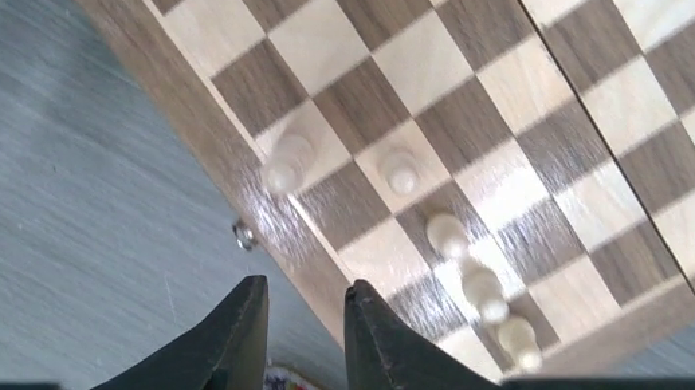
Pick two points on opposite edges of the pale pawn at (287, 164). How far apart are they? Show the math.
Actual size ≈ 2.8 cm
Endpoints: (272, 194), (301, 137)
Size in pixels = √((301 − 272)² + (194 − 137)²) = 64 px
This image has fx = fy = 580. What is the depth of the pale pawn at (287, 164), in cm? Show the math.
Depth = focal length × actual size / size in pixels = 580 × 2.8 / 64 = 25.4 cm
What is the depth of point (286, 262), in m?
0.261
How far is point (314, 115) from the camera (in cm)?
24.2
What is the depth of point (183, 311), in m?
0.296
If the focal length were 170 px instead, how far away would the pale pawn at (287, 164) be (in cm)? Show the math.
Depth = focal length × actual size / size in pixels = 170 × 2.8 / 64 = 7.4 cm
